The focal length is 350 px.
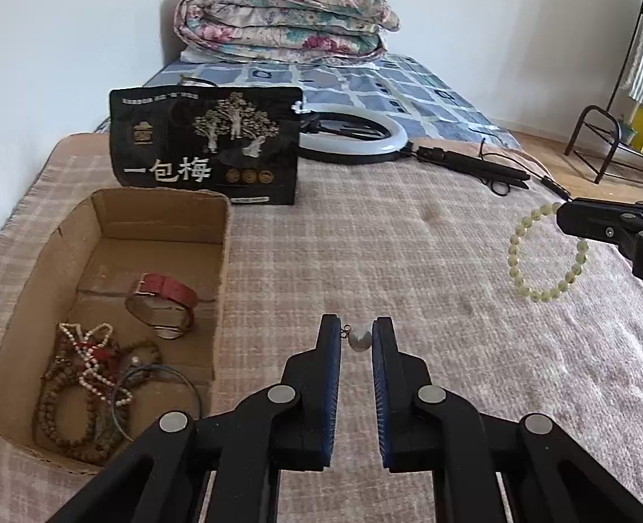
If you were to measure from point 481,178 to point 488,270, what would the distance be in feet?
0.797

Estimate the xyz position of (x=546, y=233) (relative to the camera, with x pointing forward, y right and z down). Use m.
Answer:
(0.449, 0.340, -0.037)

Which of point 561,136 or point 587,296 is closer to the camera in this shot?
point 587,296

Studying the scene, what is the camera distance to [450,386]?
270 mm

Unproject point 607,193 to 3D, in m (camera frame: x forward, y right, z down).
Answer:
(1.402, 1.550, -0.344)

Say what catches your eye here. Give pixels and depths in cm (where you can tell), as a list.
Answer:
- folded floral quilt [285,16]: 91.5 cm
- open cardboard box [154,220]: 33.7 cm
- black snack bag [208,147]: 37.4 cm
- bracelet [512,254]
- red strap watch [163,297]: 24.0 cm
- small pearl earring [360,340]: 13.4 cm

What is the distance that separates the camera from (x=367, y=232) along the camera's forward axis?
40.6 centimetres

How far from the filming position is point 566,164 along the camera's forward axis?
1.575 meters

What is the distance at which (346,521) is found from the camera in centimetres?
19.0

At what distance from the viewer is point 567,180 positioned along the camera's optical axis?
141.3 centimetres

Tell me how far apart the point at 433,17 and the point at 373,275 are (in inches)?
62.68

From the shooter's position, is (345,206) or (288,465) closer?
(288,465)

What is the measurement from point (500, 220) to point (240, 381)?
0.412 m

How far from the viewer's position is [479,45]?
1.421m

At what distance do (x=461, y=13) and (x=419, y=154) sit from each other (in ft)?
4.484

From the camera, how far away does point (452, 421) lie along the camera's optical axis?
0.207 ft

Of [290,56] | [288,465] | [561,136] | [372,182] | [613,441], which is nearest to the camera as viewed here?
[288,465]

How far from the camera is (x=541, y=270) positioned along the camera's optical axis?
38.5 cm
